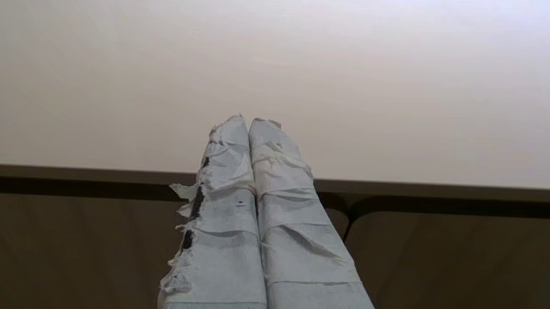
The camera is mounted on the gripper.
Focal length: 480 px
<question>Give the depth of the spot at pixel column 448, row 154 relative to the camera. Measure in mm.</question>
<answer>384 millimeters</answer>
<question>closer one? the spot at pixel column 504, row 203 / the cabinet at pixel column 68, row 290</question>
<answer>the spot at pixel column 504, row 203</answer>
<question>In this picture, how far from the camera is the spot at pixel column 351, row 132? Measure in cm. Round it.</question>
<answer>39 centimeters</answer>
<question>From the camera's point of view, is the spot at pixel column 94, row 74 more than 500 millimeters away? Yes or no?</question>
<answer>no</answer>
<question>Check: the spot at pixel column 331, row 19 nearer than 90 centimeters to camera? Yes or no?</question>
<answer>yes</answer>
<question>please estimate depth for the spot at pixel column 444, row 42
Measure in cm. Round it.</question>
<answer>48 centimeters</answer>
